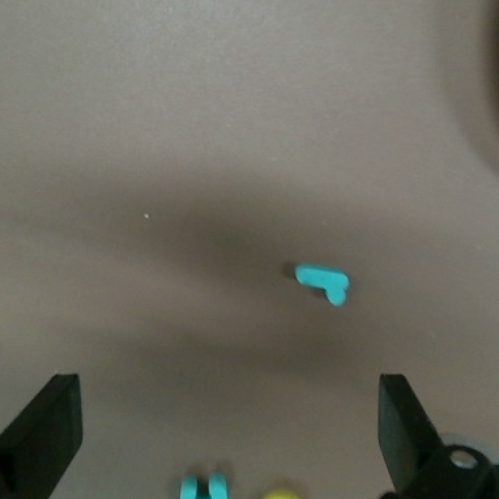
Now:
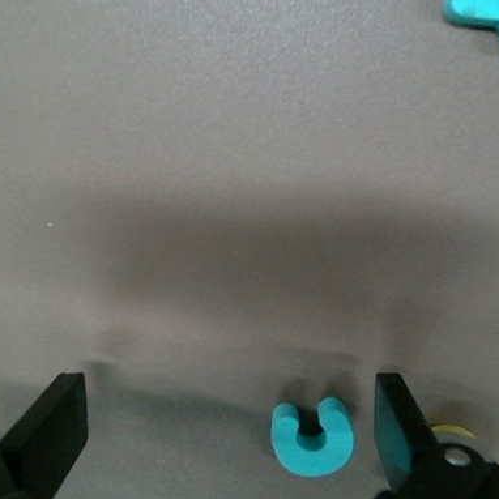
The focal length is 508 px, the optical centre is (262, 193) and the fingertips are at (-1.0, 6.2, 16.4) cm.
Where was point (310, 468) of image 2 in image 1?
out of view
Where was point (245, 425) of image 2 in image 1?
[164, 486]
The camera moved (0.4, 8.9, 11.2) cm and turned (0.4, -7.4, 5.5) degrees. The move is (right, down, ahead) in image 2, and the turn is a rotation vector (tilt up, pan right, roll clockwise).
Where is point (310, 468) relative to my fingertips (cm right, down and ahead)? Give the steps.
In image 1: out of view, so can't triangulate
Estimated depth ≈ 15.2 cm
Right of the camera = (x - centre x) × depth / focal length = (310 - 262) × 15.2 / 508 = 1.4 cm
Down from the camera = (y - centre y) × depth / focal length = (468 - 193) × 15.2 / 508 = 8.2 cm
Offset = (right, down, depth) - fingertips = (1.4, 8.2, 15.2) - (-1.0, 6.2, 16.4) = (2.4, 2.0, -1.2) cm
Between the fingers? no
